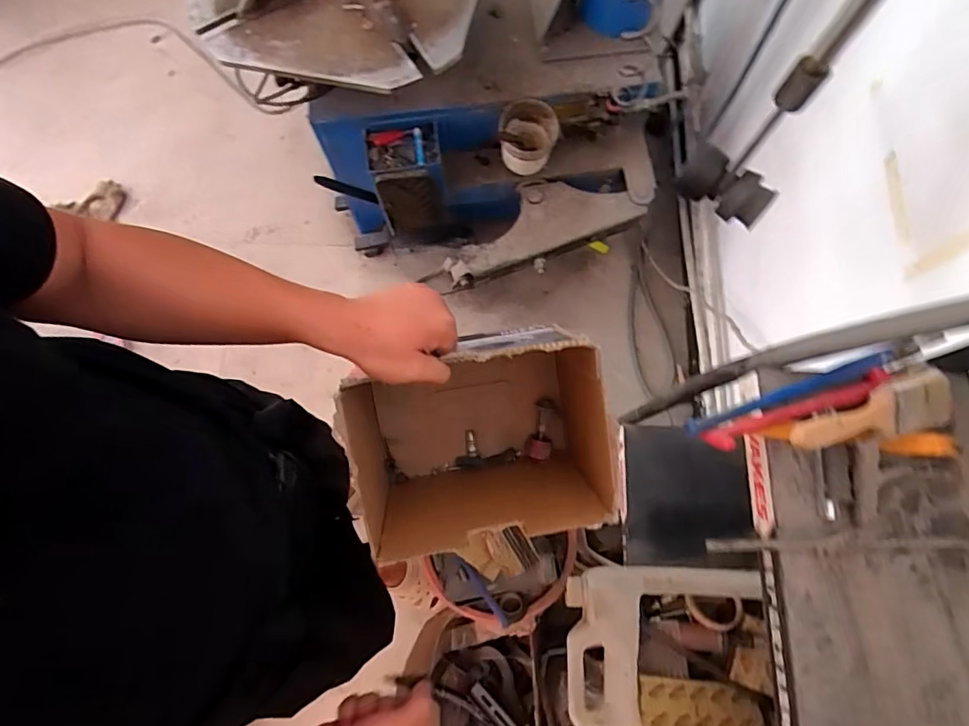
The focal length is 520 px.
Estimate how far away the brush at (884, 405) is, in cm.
48.5
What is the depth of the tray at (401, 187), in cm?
121.4
